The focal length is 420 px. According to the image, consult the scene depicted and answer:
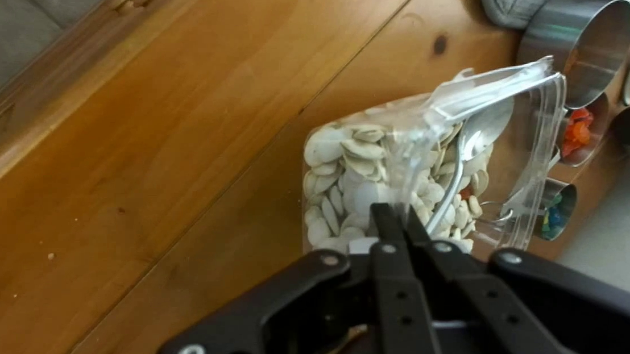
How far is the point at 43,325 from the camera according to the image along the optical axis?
20.5cm

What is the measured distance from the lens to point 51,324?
20.8 centimetres

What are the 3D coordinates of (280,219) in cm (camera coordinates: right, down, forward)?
(-2.2, 2.7, 26.4)

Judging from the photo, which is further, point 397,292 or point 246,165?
point 246,165

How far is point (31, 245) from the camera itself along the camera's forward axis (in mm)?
192

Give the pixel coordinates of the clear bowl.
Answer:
[489, 92]

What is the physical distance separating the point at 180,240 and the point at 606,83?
0.365 meters

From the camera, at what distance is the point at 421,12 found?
271 millimetres

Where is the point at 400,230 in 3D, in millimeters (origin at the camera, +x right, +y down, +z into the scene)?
(29, 19, 143)

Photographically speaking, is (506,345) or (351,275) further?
(351,275)

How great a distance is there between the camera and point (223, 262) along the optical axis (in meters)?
0.252

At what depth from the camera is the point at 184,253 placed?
0.235m

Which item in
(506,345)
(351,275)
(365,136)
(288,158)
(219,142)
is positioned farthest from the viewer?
(288,158)

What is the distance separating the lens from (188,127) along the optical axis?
0.213 metres

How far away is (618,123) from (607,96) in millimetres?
53

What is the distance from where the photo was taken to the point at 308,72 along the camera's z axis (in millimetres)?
240

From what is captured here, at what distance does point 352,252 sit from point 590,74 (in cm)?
33.3

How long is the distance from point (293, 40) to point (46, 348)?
0.664 feet
